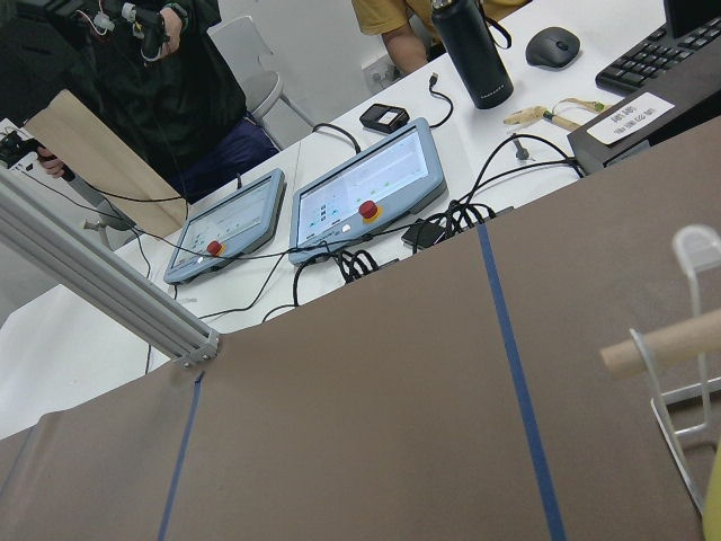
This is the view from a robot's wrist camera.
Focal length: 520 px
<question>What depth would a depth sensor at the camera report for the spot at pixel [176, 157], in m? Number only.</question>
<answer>1.51</answer>
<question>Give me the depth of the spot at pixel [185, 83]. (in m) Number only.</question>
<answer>1.45</answer>
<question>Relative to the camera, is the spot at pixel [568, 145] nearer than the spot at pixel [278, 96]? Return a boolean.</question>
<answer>true</answer>
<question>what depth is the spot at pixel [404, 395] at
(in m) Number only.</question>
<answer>0.48</answer>
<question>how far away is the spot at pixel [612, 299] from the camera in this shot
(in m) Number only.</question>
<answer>0.42</answer>
